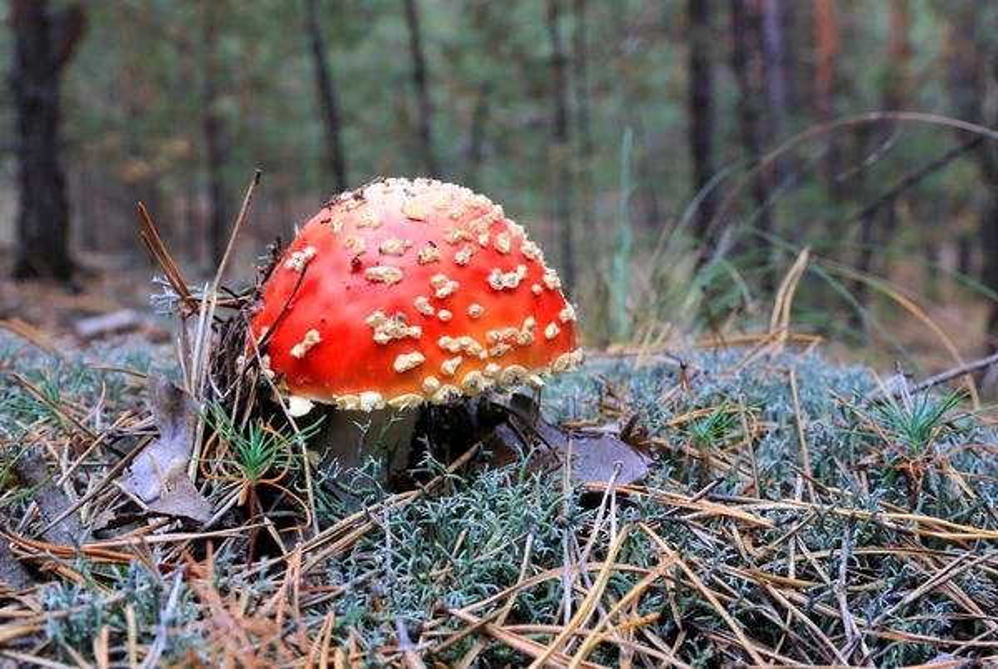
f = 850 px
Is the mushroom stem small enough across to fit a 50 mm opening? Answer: Yes.
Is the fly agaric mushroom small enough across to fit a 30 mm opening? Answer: No.
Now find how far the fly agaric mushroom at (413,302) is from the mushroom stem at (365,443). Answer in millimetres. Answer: 46 mm.
